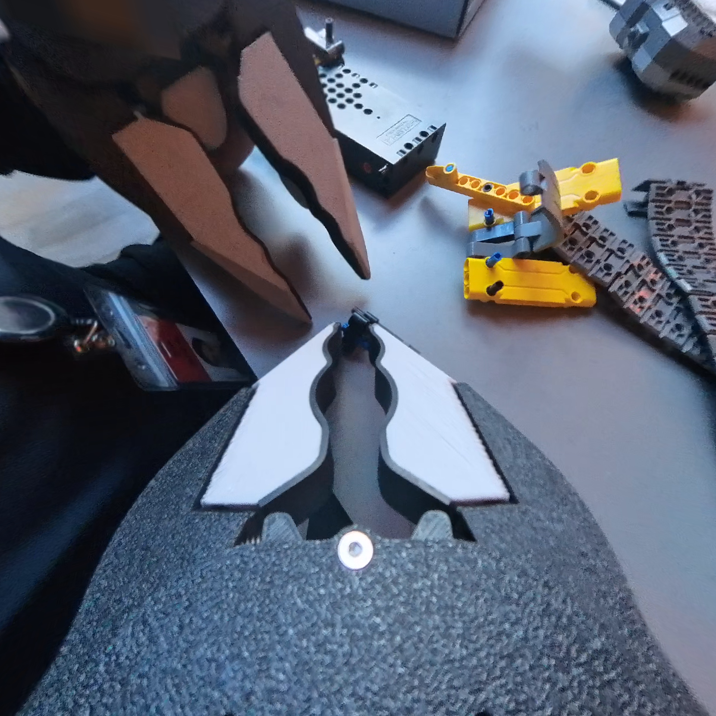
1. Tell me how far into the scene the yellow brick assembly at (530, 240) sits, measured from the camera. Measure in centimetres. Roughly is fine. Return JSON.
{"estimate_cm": 16}
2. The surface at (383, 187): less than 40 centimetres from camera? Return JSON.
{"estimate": true}
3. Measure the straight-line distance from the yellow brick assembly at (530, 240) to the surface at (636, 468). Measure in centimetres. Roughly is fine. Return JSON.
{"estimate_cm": 12}
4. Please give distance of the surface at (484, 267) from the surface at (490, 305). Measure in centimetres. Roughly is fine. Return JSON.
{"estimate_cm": 2}
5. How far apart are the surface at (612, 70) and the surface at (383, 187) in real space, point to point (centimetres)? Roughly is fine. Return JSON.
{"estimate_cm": 27}
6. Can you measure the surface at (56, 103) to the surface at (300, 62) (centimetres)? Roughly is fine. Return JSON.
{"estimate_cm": 9}
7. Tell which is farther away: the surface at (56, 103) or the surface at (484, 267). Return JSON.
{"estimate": "surface at (484, 267)"}
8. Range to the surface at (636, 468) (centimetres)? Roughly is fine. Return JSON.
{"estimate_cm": 14}
